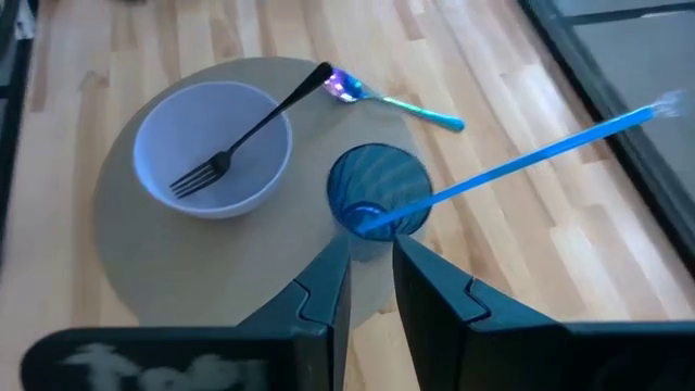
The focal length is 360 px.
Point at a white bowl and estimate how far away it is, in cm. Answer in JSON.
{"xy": [197, 123], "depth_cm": 37.8}
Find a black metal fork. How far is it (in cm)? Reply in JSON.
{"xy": [206, 174], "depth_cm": 36.6}
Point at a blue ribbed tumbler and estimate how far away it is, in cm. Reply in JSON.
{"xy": [377, 177], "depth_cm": 34.3}
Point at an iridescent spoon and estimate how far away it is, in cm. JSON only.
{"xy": [343, 86], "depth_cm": 45.6}
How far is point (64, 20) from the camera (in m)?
0.494
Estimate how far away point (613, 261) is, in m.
0.397
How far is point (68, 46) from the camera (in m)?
0.475
